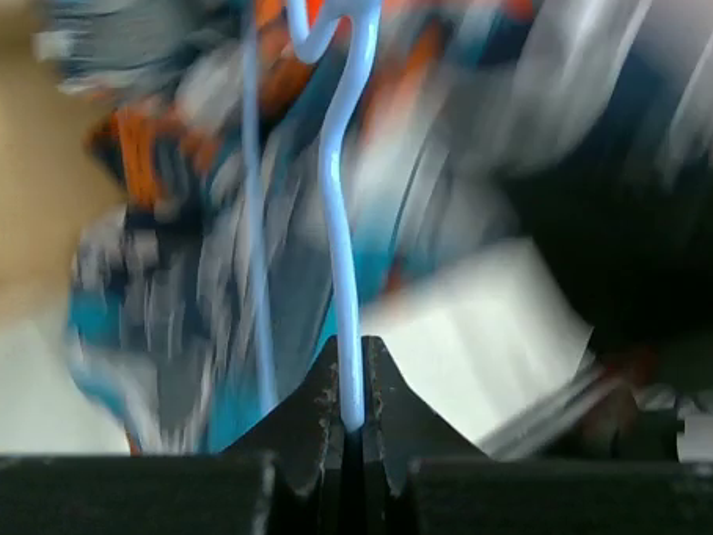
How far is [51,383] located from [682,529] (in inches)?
19.47

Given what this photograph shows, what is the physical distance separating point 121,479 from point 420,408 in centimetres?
6.6

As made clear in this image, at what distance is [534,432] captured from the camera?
2.102 ft

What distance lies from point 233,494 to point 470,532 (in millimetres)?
13

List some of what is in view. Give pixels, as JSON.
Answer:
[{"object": "blurred printed shorts", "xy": [168, 302]}, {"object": "hanger", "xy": [338, 212]}]

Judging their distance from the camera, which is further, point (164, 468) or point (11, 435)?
point (11, 435)

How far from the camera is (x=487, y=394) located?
62.8 cm

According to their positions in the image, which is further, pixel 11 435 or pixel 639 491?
pixel 11 435

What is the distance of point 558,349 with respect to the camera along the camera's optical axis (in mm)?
687

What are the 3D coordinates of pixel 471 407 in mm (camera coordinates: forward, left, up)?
(614, -119, -142)

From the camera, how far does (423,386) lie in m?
0.598

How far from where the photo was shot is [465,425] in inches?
23.90

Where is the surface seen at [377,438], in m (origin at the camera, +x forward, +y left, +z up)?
(0.084, -0.003, -0.024)

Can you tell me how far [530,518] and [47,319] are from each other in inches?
19.63

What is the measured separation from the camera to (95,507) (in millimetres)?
33

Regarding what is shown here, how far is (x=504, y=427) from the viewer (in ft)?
2.056

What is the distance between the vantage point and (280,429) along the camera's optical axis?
8.8 cm
